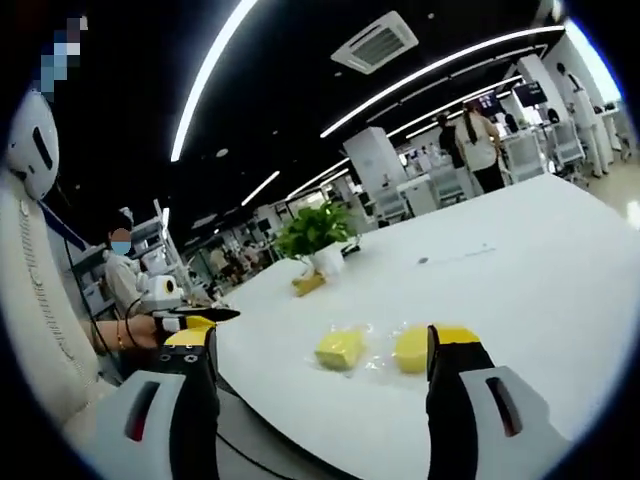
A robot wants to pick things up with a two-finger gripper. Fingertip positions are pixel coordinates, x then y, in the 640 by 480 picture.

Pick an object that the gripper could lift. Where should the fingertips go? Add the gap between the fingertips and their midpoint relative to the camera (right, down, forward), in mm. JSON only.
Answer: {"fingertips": [[342, 368], [366, 337]], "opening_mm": 88, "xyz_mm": [67, 233, 373]}

